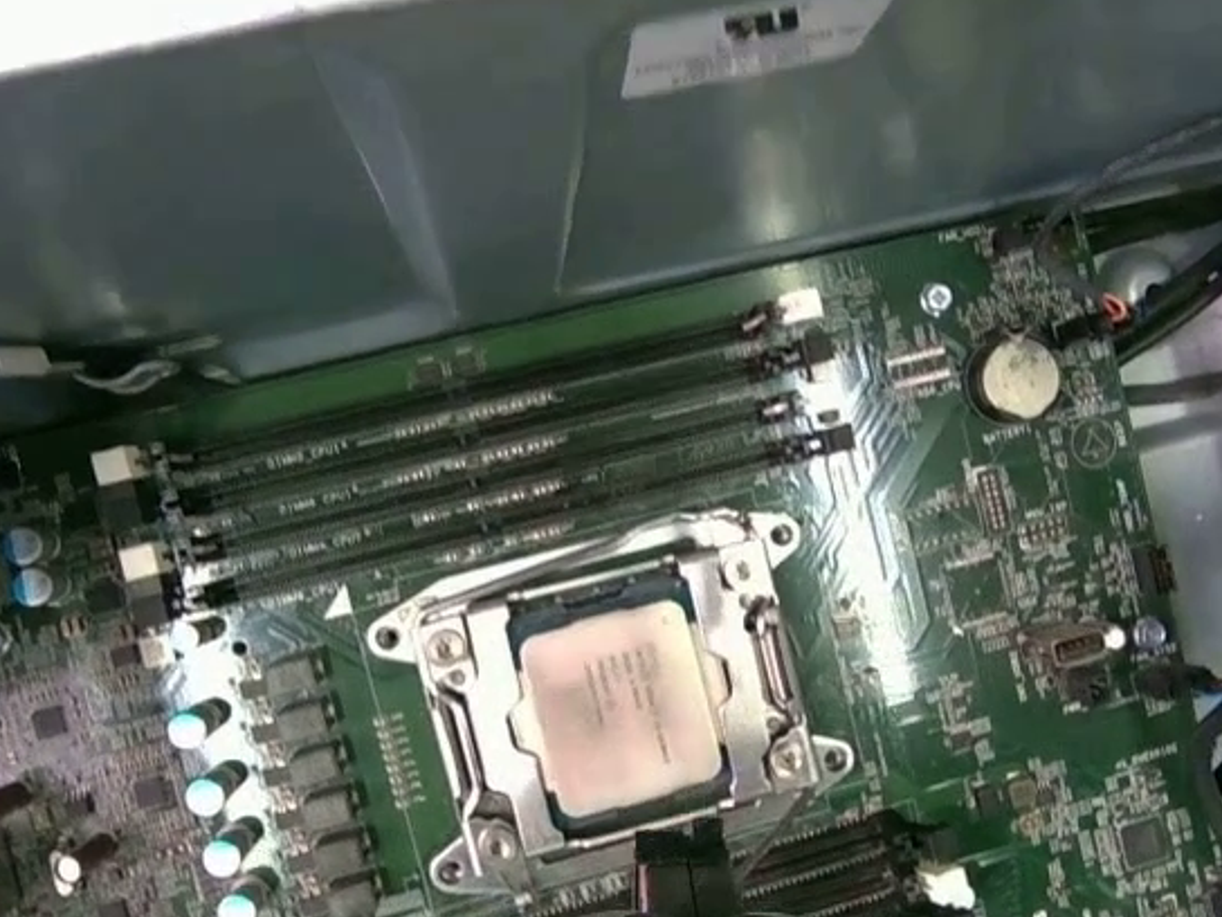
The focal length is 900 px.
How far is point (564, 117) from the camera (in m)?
0.107
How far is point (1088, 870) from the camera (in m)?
0.224
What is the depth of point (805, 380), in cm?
20.4
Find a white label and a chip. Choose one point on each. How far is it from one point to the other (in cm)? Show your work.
White label: pixel (758, 37), depth ≈ 9.9 cm
Chip: pixel (618, 715), depth ≈ 20.1 cm
Difference in the image plane ≈ 9.9 cm
Depth difference = 20.1 - 9.9 = 10.2 cm
Straight-line distance = √(difference in the image plane² + depth difference²) = √(9.9² + 10.2²) = 14.2 cm
